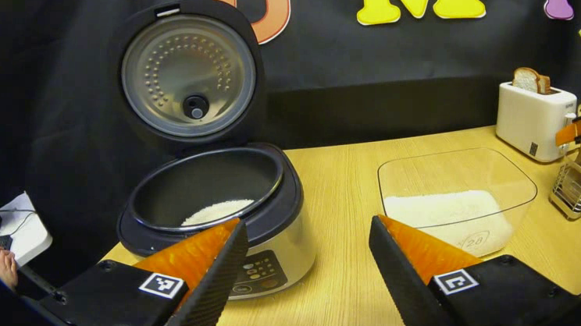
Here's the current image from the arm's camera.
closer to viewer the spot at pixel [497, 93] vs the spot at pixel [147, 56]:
spot at pixel [147, 56]
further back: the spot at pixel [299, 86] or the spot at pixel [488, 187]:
spot at pixel [299, 86]
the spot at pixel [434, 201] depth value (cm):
33.3
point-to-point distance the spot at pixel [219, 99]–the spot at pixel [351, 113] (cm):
36.5
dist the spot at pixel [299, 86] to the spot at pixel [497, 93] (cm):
52.5
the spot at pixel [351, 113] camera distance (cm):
59.3
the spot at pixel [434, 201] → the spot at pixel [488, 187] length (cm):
12.0
